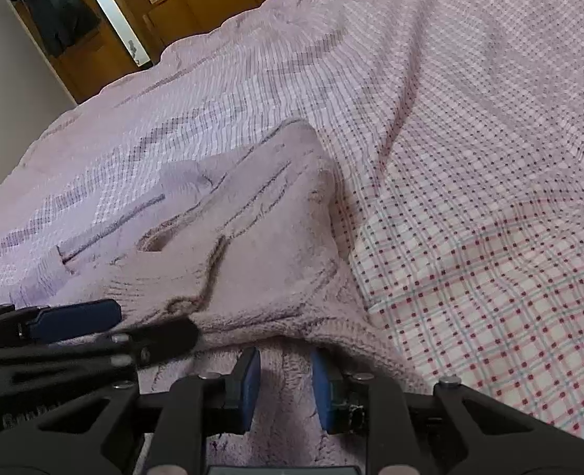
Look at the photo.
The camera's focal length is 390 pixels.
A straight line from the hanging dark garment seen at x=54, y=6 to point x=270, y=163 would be 3.297 m long.
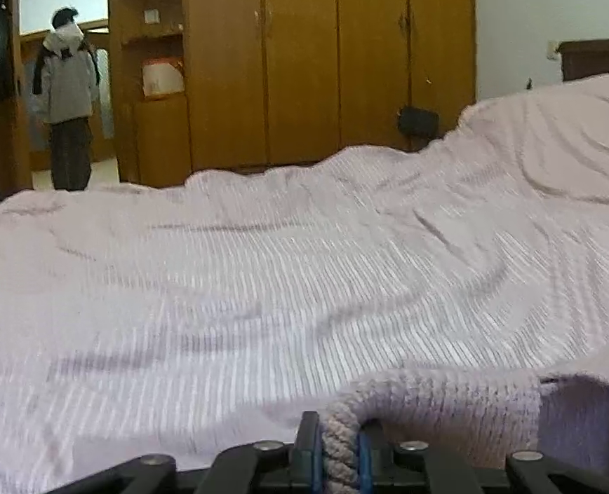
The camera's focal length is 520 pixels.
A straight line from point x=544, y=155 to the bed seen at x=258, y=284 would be 0.940 m long.
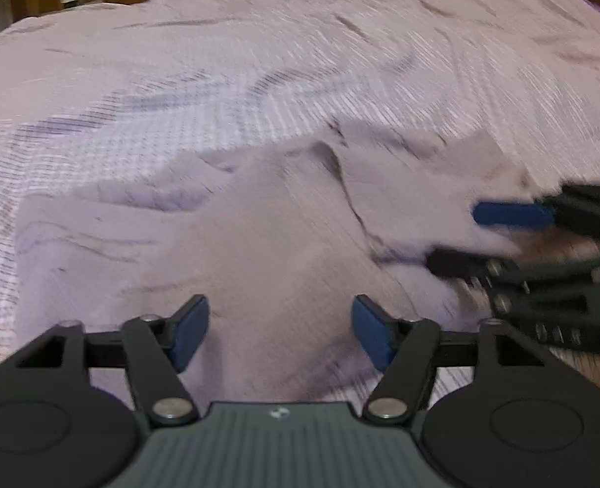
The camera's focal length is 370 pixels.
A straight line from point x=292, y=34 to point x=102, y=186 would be 0.550 m long.
